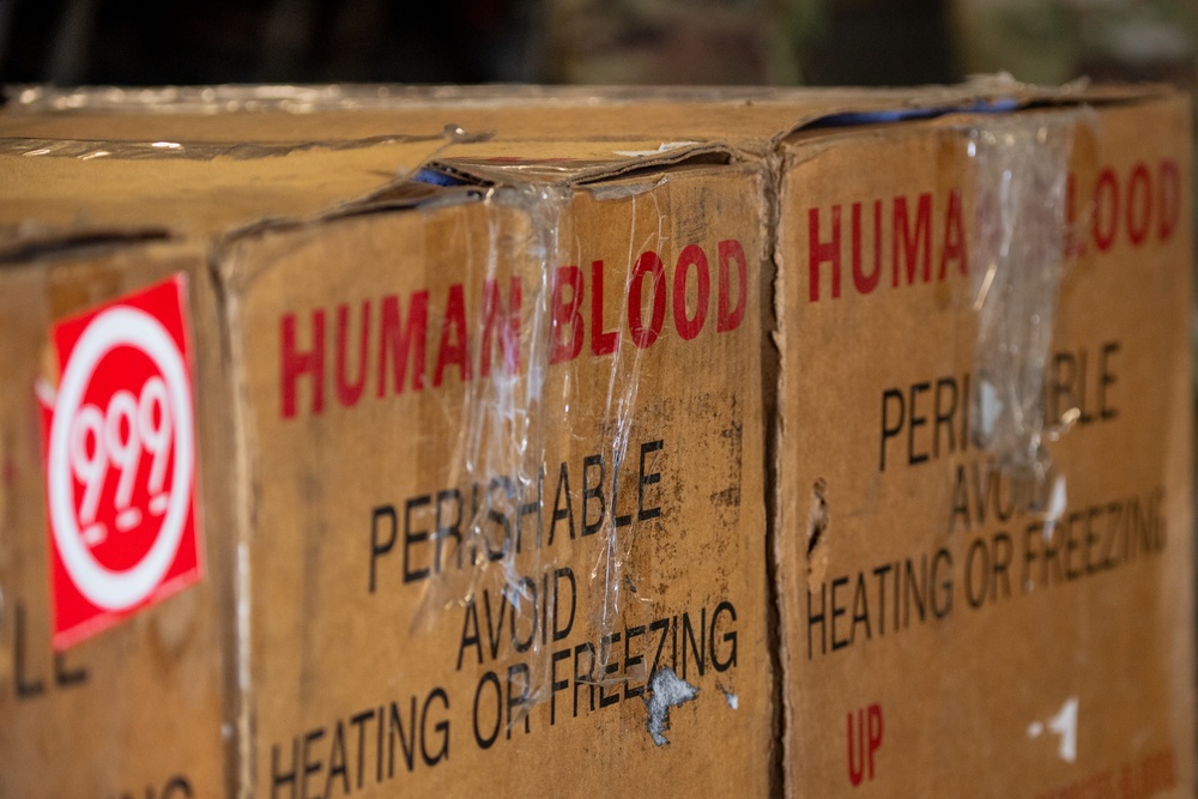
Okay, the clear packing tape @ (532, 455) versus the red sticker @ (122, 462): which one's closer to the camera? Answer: The red sticker, I think.
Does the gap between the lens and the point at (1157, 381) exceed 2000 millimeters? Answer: no
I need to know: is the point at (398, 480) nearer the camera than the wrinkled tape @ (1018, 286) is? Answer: yes
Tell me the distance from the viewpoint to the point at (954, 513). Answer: Depth: 1000 millimeters.
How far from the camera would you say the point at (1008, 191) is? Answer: The depth is 1013 millimeters.
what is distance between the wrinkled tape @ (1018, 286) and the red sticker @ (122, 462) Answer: About 452 millimeters.
